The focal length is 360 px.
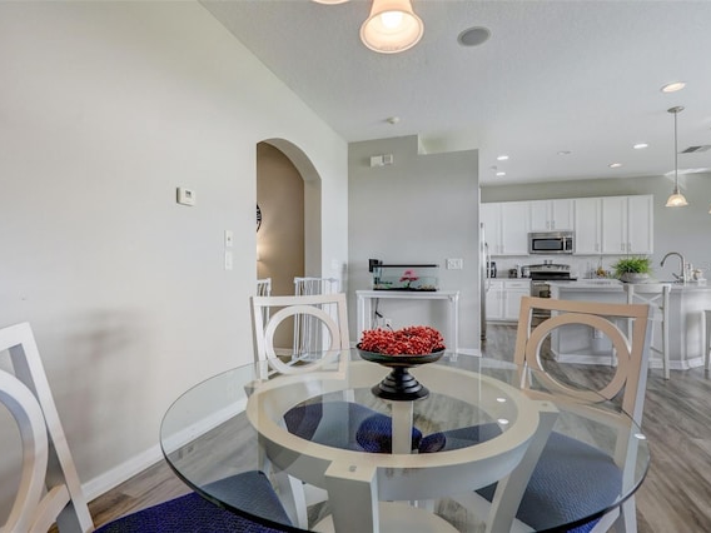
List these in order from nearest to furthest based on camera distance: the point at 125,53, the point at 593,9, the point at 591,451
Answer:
the point at 591,451 < the point at 125,53 < the point at 593,9

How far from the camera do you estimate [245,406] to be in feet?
3.86

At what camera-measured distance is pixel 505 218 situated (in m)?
7.03

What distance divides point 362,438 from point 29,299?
1374mm

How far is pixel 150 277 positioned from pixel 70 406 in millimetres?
673

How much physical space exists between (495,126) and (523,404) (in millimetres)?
3748

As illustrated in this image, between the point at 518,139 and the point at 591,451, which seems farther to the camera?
the point at 518,139

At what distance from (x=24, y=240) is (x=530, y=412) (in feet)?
6.23

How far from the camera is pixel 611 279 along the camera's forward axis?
15.7ft

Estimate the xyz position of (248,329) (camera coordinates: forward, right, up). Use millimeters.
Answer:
(2650, -807, -474)

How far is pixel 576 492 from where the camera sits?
0.90m

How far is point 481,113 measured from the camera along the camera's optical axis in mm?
3735

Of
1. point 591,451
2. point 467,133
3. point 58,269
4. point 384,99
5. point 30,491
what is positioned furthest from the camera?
point 467,133

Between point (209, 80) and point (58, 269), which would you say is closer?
point (58, 269)

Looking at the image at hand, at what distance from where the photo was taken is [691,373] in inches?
140

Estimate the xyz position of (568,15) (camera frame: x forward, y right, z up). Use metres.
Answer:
(2.29, 1.35, 1.60)

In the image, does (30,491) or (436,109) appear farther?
(436,109)

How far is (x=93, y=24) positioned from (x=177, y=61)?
485 mm

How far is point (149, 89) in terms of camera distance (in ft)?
6.12

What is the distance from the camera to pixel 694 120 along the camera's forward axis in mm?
3996

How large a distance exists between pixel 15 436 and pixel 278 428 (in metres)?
1.11

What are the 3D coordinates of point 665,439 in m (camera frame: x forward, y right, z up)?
(2.22, 1.89, -1.06)

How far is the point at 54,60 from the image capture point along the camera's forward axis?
1.43m
